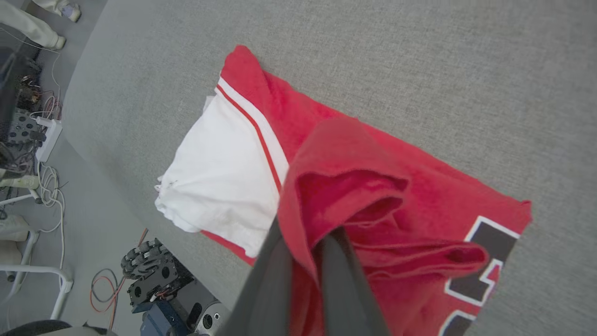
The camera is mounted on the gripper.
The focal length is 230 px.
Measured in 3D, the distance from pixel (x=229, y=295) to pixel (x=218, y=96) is 19 centimetres.
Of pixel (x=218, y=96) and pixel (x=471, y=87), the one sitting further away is pixel (x=218, y=96).
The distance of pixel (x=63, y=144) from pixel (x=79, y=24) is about 76 centimetres.
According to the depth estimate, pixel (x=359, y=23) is 19 centimetres from the camera.
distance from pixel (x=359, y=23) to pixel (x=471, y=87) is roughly 10 centimetres
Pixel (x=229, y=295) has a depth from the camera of 22 centimetres.
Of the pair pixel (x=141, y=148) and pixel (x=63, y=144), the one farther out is pixel (x=63, y=144).
